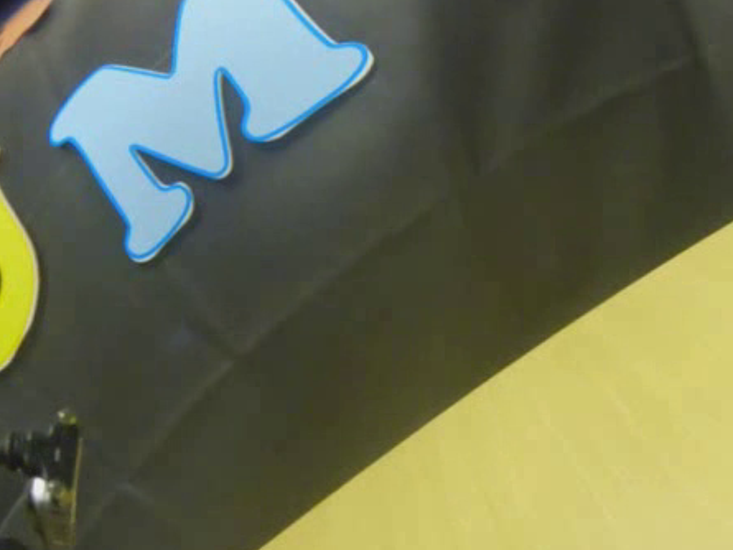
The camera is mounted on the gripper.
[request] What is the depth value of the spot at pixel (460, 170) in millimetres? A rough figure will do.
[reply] 566
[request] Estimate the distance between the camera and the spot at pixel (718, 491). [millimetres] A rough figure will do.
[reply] 234
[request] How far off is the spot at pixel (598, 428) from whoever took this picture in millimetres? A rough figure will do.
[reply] 362
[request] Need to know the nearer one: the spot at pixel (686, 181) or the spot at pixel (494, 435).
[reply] spot at pixel (494, 435)
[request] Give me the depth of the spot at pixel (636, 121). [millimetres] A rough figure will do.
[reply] 531
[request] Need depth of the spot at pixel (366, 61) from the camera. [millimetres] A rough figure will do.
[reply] 550
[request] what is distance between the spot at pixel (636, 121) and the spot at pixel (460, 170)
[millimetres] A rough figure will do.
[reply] 206
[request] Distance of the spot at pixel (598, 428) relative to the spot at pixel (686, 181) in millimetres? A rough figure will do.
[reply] 370
